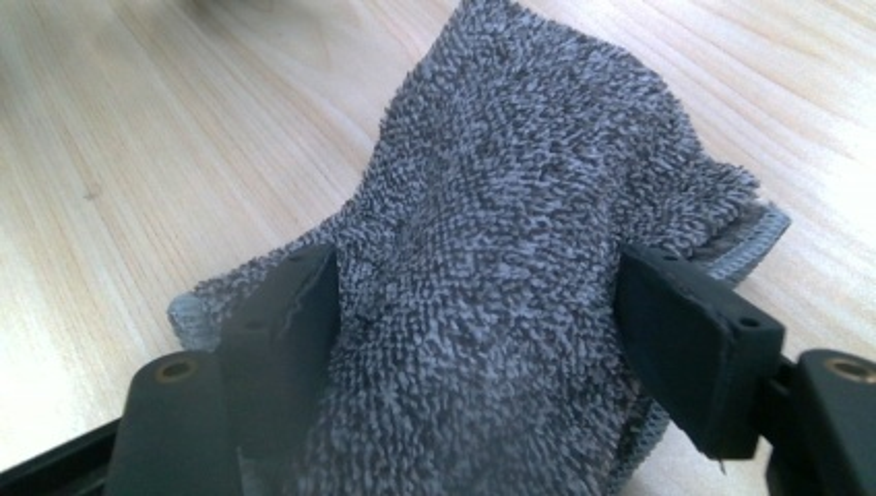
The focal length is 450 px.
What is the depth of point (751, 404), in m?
0.065
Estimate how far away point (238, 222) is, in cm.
13.8
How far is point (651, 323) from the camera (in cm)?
7.9
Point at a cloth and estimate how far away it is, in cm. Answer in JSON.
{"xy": [538, 156], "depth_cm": 9.4}
